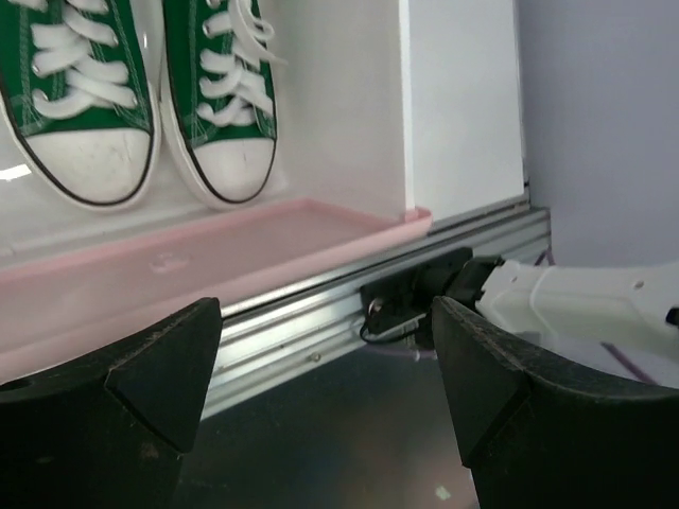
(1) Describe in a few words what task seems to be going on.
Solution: Robot handling a pair of shoes
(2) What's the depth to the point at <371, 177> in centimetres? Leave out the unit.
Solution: 29.1
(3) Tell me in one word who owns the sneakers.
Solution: Unknown
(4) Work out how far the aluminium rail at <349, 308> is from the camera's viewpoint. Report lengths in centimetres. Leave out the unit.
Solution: 52.2
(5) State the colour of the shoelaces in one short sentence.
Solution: The shoelaces are white.
